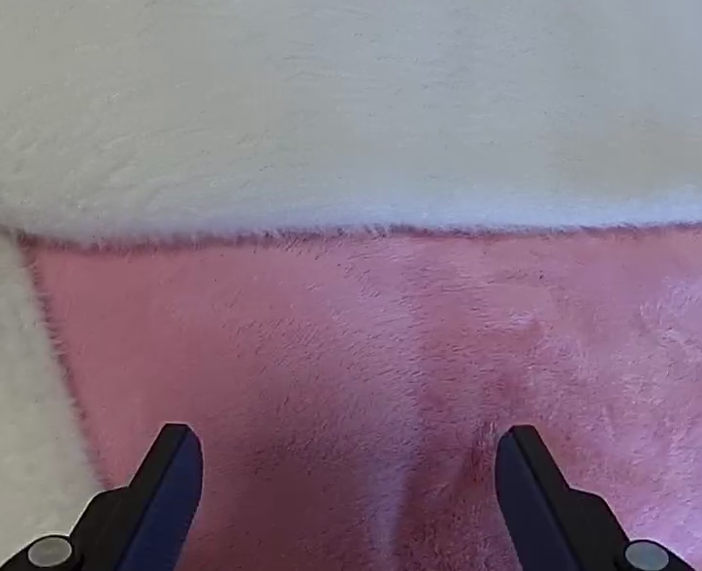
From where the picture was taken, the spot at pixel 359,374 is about 17 cm away.
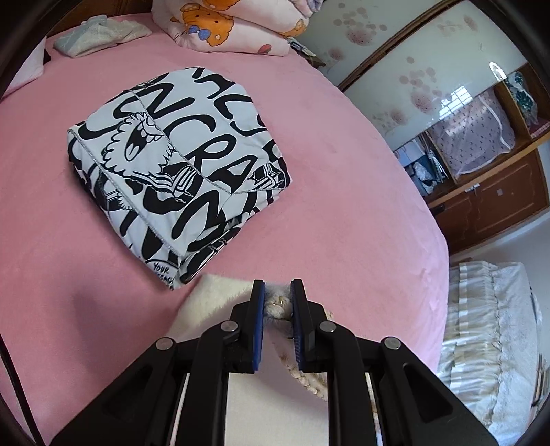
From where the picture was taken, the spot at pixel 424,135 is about 138 cm away.
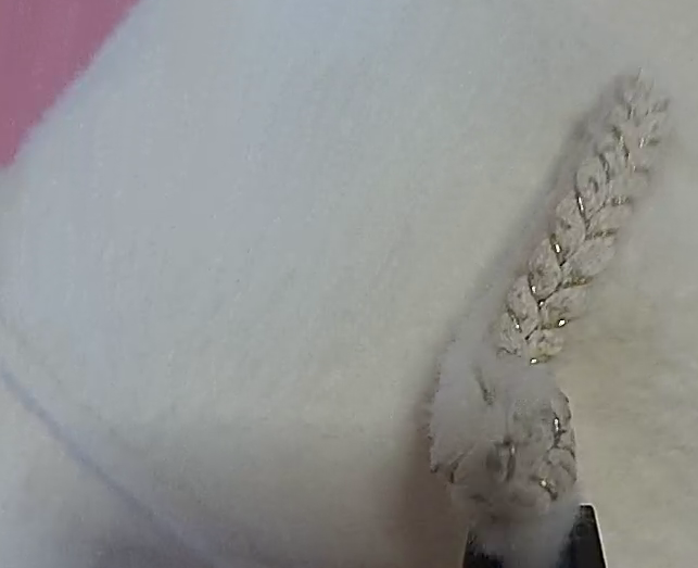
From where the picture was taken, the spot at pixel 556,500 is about 11 cm away.
